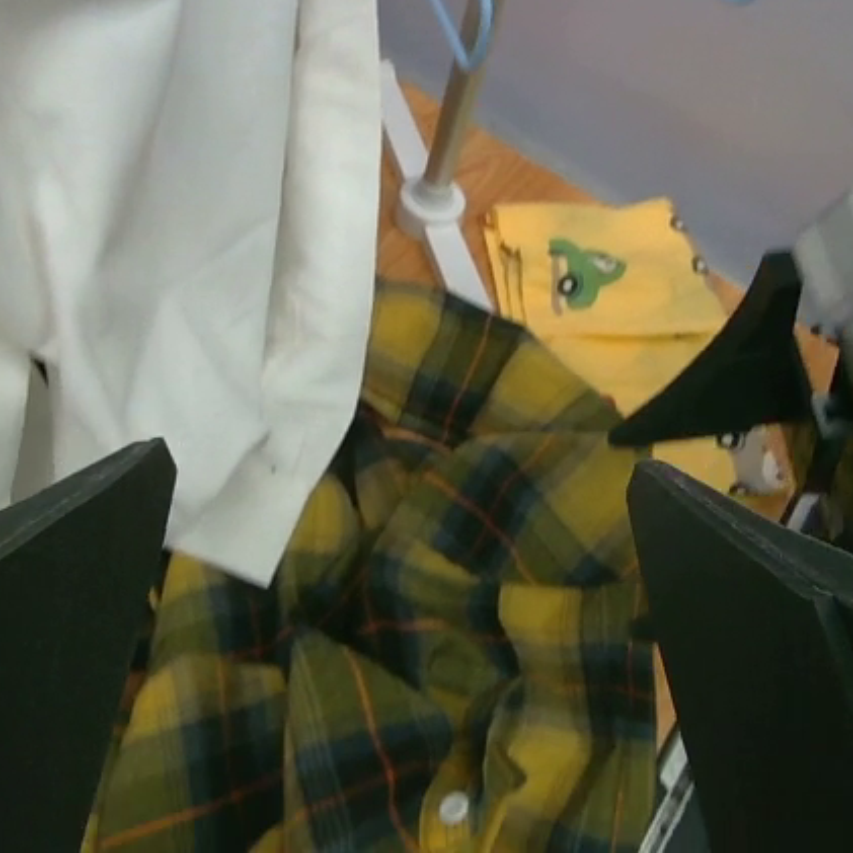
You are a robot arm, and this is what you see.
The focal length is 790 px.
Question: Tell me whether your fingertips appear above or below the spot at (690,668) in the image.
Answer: Above

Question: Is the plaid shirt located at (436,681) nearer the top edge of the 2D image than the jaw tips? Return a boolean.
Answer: False

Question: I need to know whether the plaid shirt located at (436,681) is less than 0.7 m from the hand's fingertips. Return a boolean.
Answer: True

